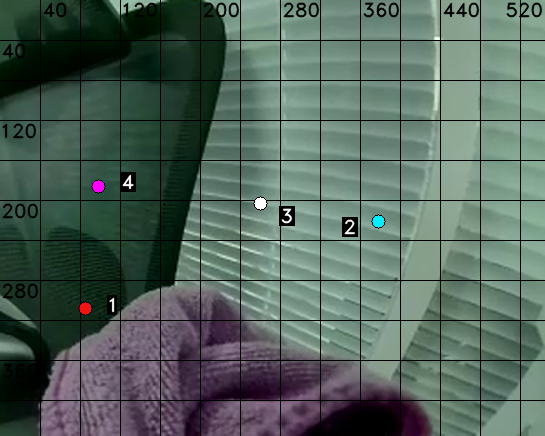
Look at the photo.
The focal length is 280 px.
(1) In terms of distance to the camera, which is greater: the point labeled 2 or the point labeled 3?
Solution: The point labeled 3
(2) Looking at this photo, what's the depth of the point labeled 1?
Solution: 29.5 cm
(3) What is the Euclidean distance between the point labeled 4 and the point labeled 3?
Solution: 20.7 cm
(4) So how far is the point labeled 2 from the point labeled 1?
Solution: 37.2 cm
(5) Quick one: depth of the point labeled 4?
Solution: 29.1 cm
